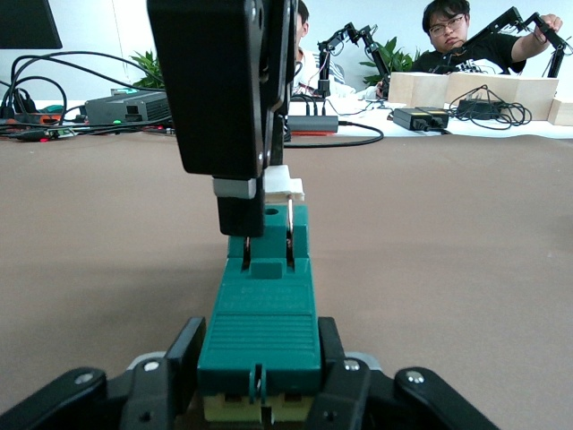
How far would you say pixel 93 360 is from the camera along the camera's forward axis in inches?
6.19

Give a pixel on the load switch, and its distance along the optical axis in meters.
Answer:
(260, 327), 0.134 meters

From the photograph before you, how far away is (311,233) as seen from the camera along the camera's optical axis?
0.272m

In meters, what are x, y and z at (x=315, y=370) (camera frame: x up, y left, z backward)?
(-0.052, -0.009, -0.118)

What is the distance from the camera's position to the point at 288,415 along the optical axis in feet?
0.414

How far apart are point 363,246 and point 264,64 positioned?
15.9cm

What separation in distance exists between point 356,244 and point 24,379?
20.2 centimetres

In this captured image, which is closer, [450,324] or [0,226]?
[450,324]

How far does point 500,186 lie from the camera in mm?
369

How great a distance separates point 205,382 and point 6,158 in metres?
0.529

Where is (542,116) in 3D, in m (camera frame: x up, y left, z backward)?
(0.237, -0.587, -0.798)

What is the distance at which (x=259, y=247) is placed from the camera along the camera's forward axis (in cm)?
17.0

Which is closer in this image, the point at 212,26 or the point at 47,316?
the point at 212,26

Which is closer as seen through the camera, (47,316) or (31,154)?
(47,316)

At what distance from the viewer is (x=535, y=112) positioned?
2.599ft

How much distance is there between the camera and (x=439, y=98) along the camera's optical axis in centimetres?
95.1

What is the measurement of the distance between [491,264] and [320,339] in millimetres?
152

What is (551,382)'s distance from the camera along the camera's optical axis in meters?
0.146
